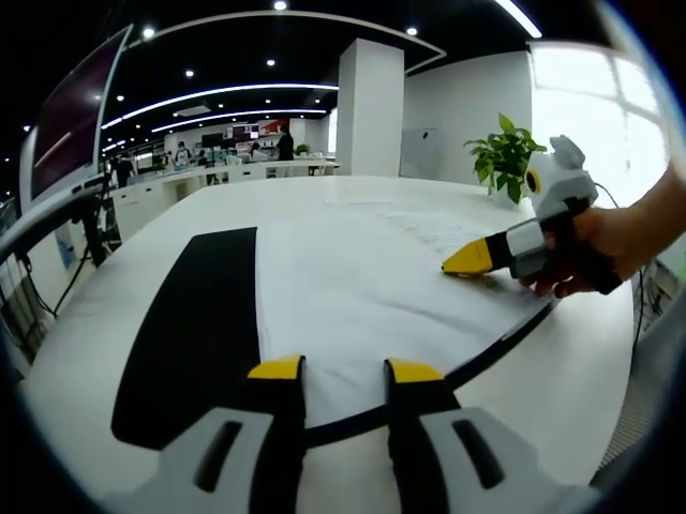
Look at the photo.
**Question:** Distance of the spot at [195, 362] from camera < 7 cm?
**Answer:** No

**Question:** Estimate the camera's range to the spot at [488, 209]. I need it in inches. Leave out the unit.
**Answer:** 23.2

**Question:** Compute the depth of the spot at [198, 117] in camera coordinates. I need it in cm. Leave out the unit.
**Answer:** 452.3

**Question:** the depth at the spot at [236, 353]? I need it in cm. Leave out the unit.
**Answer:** 12.2

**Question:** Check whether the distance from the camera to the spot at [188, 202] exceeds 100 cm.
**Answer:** No

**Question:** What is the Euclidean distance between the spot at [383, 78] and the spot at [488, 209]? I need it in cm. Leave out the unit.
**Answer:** 275.7

